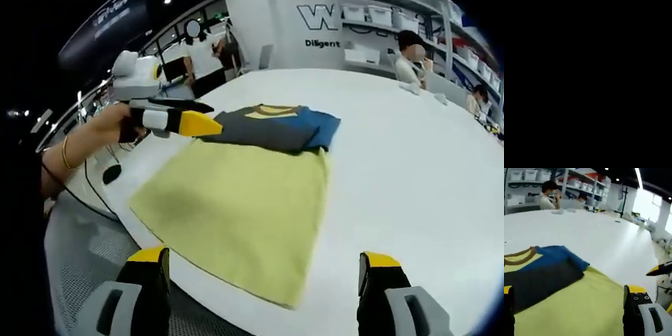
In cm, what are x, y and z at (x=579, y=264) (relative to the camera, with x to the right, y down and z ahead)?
(-2.5, 3.8, 29.0)

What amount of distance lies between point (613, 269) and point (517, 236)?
17.47 inches

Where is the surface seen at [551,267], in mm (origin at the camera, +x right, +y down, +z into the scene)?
(-105, 46, 251)

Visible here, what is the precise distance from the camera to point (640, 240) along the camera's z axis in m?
0.741

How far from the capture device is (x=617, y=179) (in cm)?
434.3

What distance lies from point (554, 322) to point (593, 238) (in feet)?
1.466

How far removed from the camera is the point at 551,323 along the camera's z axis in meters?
0.132

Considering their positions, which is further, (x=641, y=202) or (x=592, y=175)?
(x=641, y=202)

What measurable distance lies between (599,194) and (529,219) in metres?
3.852

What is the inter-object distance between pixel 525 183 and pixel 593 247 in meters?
2.504

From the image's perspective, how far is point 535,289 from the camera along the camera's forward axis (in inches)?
7.00

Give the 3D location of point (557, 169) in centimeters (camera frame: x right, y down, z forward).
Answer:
(-73.0, -236.7, 173.4)

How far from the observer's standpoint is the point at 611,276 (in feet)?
0.972

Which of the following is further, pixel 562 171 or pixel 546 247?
pixel 562 171

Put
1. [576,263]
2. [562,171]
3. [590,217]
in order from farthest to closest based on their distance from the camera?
[562,171] → [590,217] → [576,263]

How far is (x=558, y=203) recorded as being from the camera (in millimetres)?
1125

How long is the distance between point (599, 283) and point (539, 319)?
0.183 metres

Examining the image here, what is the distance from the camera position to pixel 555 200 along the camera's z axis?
1.241 m

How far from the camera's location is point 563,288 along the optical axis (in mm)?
212

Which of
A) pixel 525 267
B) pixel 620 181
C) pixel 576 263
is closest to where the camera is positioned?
pixel 525 267

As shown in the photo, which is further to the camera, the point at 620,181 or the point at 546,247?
the point at 620,181

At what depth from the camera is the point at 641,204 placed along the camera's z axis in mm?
4423

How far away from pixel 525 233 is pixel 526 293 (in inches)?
13.15
